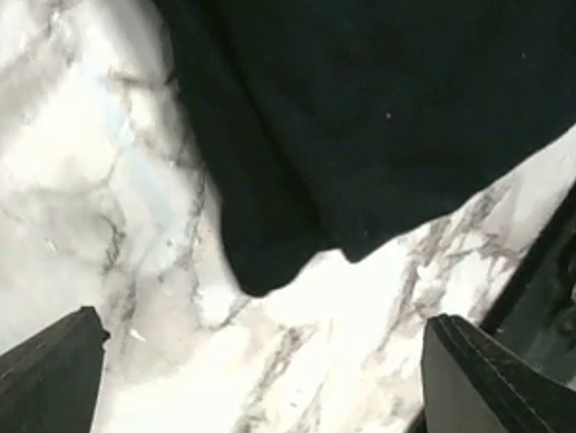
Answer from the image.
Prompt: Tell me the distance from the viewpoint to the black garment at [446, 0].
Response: Close to 0.245 metres.

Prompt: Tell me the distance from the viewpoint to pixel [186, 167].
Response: Close to 0.245 metres.

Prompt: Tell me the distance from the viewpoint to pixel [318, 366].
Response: Close to 0.319 metres.

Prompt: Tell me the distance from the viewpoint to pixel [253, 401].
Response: Close to 0.293 metres.

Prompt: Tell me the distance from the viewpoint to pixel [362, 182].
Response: Close to 0.254 metres.

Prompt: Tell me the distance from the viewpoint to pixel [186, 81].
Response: Close to 0.233 metres.

